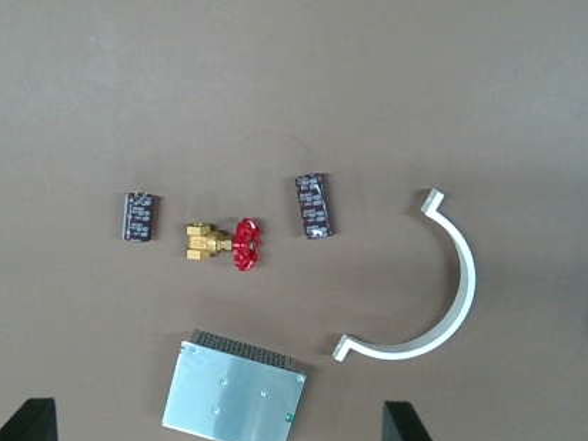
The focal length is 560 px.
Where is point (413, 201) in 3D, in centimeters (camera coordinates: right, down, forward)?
(11.9, -1.9, 56.7)

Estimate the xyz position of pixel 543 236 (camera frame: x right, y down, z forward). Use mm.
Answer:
(249, 16, 573)

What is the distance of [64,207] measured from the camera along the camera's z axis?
56.5cm

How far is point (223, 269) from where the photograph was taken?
1.893ft

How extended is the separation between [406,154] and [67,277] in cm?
37.6

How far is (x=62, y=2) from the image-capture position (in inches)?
20.92

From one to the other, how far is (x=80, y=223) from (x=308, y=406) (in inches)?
12.34

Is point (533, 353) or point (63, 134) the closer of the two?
point (63, 134)

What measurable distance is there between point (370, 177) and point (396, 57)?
0.118 metres

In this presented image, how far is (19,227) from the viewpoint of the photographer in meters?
0.568

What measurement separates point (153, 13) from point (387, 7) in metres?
0.227

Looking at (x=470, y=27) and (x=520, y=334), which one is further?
(x=520, y=334)

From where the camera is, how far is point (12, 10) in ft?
1.746

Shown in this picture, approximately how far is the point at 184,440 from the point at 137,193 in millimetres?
282

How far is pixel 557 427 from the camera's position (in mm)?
606

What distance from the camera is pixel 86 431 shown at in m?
0.605

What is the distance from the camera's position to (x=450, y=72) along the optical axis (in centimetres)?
54.6

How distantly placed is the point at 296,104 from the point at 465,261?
0.227 meters

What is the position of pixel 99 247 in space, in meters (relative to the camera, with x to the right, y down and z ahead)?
(-0.206, 0.029, 0.572)

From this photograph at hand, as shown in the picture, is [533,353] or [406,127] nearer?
[406,127]

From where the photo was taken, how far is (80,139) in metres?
0.554
